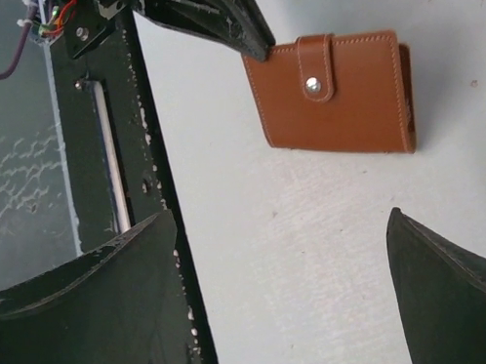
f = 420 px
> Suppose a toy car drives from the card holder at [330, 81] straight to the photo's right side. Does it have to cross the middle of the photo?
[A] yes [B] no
[B]
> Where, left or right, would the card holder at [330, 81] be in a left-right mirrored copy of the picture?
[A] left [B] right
[A]
